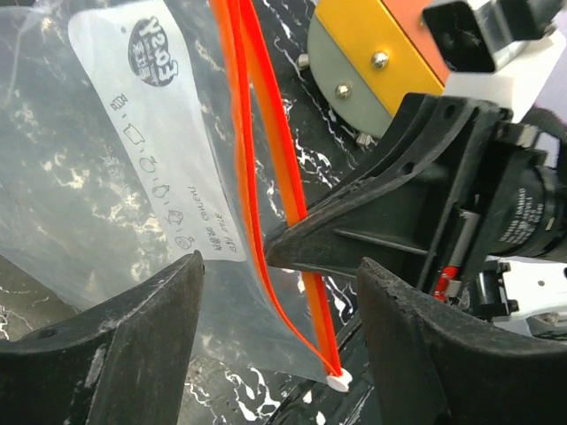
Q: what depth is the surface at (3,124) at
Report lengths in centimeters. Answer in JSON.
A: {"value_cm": 36.1}
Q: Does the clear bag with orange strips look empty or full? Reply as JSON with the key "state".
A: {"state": "empty"}
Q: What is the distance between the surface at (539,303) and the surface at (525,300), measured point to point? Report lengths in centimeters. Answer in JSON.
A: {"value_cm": 1.4}
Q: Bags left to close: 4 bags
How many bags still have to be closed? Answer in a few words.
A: 4 bags
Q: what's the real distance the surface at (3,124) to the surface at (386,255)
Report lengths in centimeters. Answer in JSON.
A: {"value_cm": 37.3}
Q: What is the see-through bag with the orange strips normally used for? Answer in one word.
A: Storage
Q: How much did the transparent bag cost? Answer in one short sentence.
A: I can't tell the bag's price from the photo.
